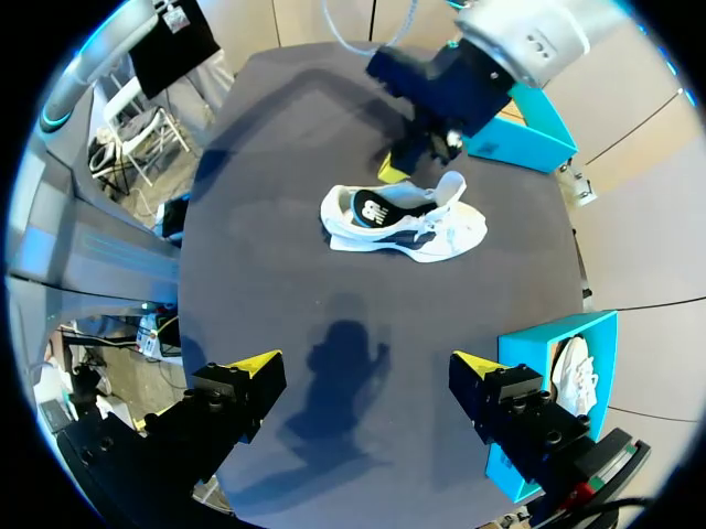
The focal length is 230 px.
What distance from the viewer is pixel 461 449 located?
35.3cm

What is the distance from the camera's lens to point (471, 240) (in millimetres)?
372

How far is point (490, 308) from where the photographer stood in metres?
0.406

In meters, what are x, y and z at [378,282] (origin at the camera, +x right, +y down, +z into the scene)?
(0.018, 0.020, 0.397)

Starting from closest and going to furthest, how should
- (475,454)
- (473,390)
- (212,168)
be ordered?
(473,390), (475,454), (212,168)

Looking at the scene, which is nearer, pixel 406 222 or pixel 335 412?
pixel 406 222

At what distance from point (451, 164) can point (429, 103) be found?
0.349 meters

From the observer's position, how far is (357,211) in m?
0.310

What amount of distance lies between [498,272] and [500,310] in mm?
76

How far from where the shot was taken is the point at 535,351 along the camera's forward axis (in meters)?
0.286

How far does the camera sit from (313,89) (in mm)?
466

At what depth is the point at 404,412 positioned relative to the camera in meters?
0.362

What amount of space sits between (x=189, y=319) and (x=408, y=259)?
44.8 cm

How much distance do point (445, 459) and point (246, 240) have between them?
0.597 metres

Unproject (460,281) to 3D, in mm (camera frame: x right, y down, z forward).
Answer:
(172, 20, 409)

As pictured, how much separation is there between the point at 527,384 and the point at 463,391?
30 mm

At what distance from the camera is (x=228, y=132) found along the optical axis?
0.427 metres

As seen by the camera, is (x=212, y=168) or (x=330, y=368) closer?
(x=330, y=368)

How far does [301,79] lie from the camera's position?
472mm

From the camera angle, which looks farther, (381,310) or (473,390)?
(381,310)

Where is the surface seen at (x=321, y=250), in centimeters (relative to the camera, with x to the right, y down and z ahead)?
(-8.2, -3.6, 39.8)

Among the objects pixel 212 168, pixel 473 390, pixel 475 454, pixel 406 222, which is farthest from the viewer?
pixel 212 168

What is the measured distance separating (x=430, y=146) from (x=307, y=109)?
45.4 cm
